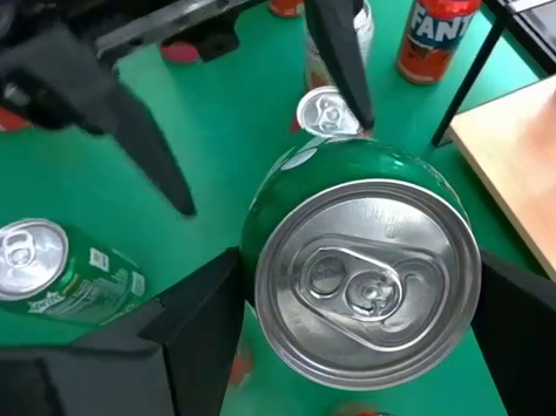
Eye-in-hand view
> Which side edge, left or right, could the green can at (51, 274) reach with the shorter sideways trip?
A) right
B) left
B
> Which way should I push the Sprite can at (358, 246) to get it closer to the green can at (51, 274): right or left, from the camera's view?
A) right
B) left
B
> Subtracting the camera distance of the green can at (51, 274) from that of the Sprite can at (358, 246), is the result negative or positive?
A) positive
B) negative
B
